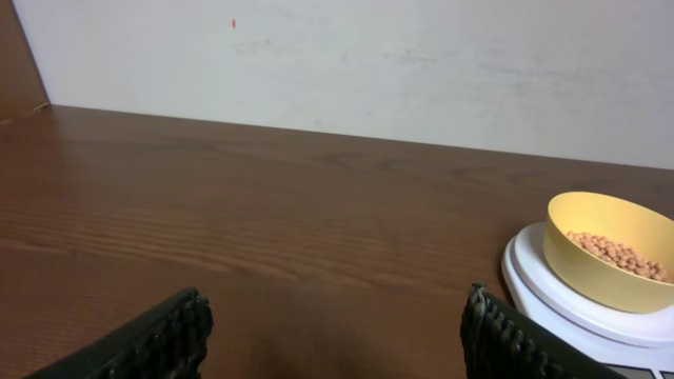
Estimate how far from the lens the surface at (27, 136) is. [cm] -> 51.1 cm
the depth at the surface at (62, 31), in cm? -> 55.6 cm
how far away is the surface at (106, 319) from the camera in this shot
[cm] -> 26.4 cm
Which one is farther, camera-wise: the surface at (499, 290) or the surface at (577, 96)? -> The surface at (577, 96)
What distance separates the surface at (254, 151) from the camera, in cm? -> 53.5 cm
What's the camera's distance to the surface at (362, 315), in cm? -> 29.0 cm
